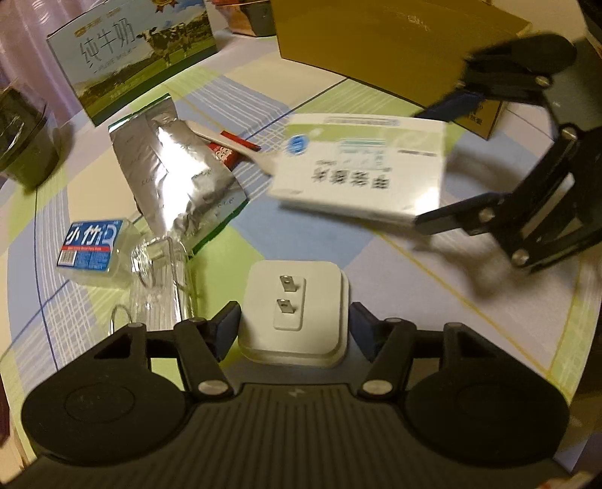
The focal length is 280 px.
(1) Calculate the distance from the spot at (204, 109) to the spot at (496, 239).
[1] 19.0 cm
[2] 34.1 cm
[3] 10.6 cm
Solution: [2] 34.1 cm
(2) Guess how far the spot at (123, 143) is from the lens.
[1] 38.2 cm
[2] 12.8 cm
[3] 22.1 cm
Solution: [3] 22.1 cm
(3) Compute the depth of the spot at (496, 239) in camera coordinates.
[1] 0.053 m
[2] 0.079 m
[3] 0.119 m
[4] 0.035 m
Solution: [3] 0.119 m
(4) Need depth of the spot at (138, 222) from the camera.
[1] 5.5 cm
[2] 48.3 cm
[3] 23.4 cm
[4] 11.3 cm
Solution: [3] 23.4 cm
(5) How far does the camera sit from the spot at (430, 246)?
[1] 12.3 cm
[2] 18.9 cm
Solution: [2] 18.9 cm
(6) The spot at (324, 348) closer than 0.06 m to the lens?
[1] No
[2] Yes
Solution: [1] No
